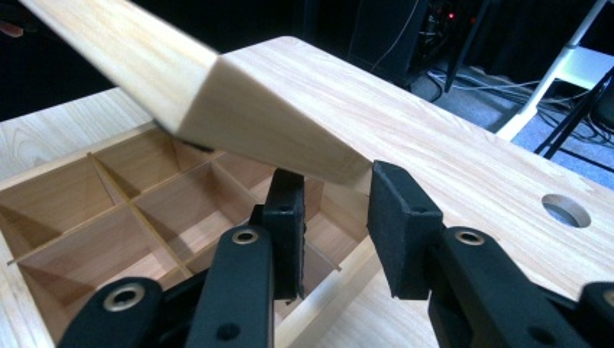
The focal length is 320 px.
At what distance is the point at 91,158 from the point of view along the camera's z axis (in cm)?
25.3

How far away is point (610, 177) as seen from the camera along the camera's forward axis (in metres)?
1.349

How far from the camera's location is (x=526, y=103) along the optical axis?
1565mm

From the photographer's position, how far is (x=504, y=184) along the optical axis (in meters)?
0.380

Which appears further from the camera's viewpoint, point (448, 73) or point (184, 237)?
point (448, 73)

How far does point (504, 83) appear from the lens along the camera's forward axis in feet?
6.022

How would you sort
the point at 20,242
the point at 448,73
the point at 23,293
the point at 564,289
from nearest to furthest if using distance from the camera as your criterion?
the point at 23,293, the point at 20,242, the point at 564,289, the point at 448,73

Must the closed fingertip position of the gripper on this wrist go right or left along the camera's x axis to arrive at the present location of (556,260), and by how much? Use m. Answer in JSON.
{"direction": "right", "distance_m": 0.238}

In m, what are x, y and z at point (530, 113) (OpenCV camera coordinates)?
(1.145, -0.305, 1.596)

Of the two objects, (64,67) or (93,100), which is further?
(64,67)

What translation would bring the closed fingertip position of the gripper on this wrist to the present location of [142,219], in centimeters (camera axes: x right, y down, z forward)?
(-12.2, 2.5, 10.4)

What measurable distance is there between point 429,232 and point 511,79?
2.199m

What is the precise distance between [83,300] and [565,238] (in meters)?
0.453

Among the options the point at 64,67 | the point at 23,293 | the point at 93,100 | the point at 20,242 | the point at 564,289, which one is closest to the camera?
the point at 23,293

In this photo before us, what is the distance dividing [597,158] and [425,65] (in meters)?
0.907

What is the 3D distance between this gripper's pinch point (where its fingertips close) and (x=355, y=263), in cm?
10.9

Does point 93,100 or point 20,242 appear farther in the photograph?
point 93,100

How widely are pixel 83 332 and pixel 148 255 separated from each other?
250 millimetres

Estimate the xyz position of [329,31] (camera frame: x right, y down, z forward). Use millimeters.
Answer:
(117, -728, 1607)

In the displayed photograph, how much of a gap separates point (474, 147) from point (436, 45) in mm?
1504

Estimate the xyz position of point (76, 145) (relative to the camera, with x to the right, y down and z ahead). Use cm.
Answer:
(-27.1, -3.3, 36.7)

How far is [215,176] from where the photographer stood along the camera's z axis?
27.2 cm

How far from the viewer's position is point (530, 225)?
338 millimetres

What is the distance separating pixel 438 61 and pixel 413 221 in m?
2.010

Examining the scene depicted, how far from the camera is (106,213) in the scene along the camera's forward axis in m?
0.216

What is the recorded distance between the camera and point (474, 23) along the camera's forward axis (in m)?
1.315

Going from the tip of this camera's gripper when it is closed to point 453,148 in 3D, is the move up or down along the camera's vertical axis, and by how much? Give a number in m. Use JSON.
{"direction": "up", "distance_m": 0.040}
